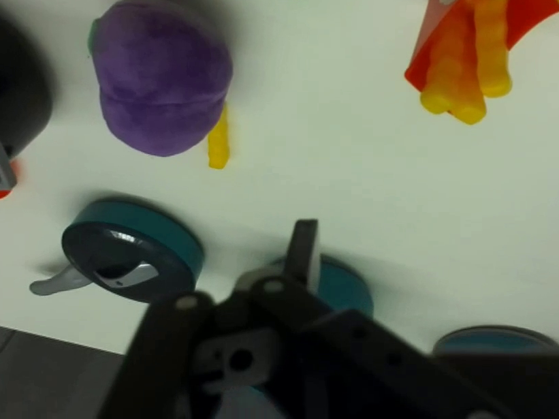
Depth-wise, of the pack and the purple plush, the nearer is the pack.
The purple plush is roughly 64 mm across.
